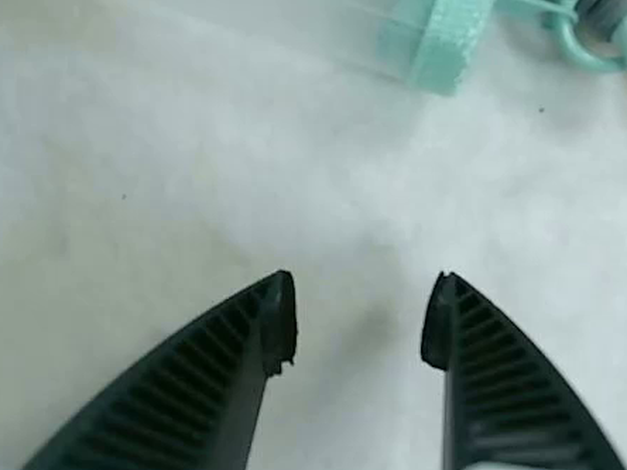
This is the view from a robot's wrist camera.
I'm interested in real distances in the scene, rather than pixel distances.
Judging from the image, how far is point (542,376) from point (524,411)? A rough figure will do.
Roughly 1 cm.
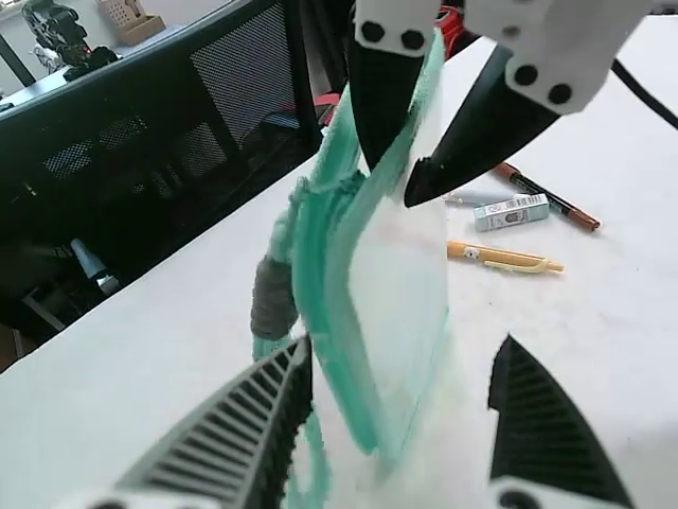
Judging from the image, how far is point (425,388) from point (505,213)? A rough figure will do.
Roughly 17 cm.
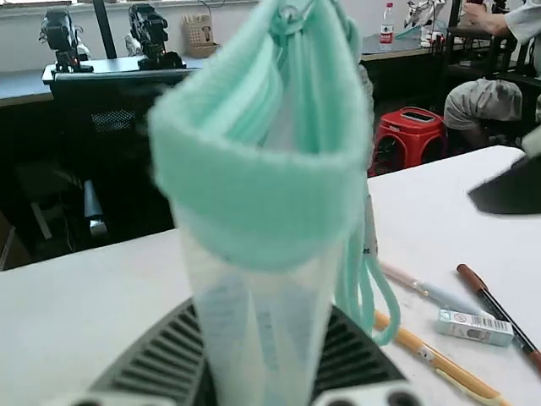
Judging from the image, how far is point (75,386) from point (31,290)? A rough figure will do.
Roughly 18 cm.
